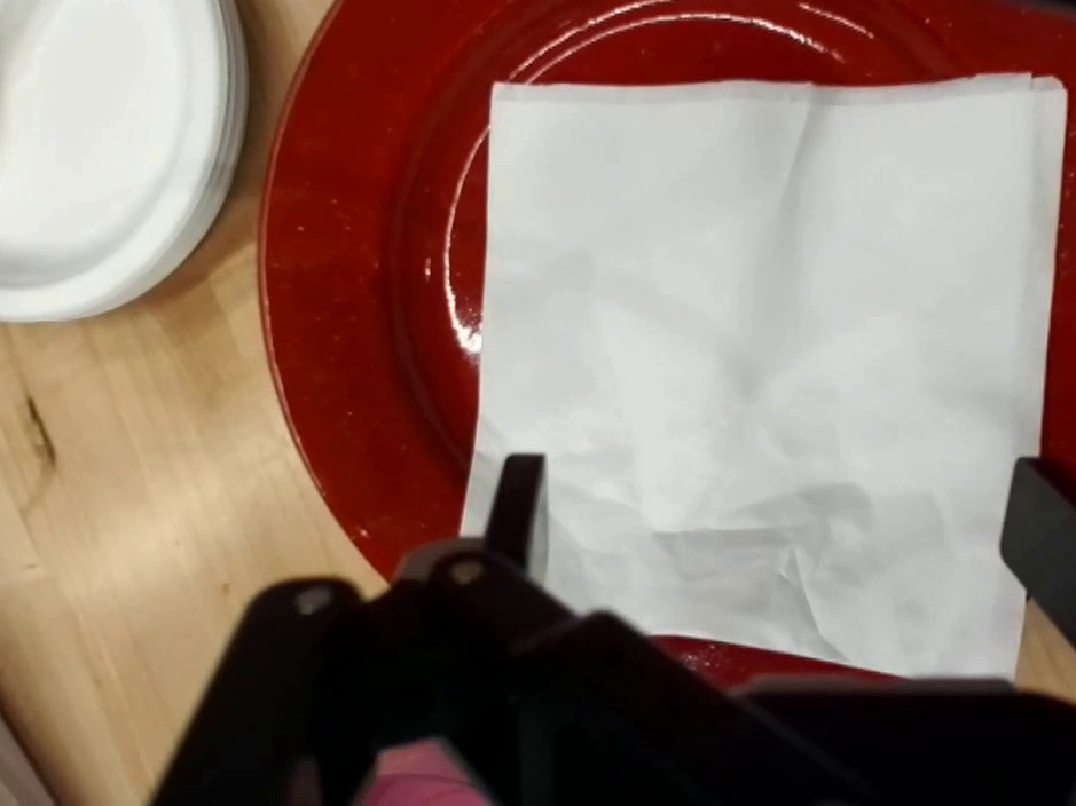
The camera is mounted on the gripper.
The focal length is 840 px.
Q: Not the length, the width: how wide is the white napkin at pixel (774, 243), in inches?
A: Around 6.4 in.
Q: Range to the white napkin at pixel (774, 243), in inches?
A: Around 9.7 in.
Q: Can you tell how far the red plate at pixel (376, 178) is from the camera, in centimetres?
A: Around 26.0 cm.
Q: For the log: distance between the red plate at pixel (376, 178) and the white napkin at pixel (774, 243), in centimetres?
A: Around 12.3 cm.
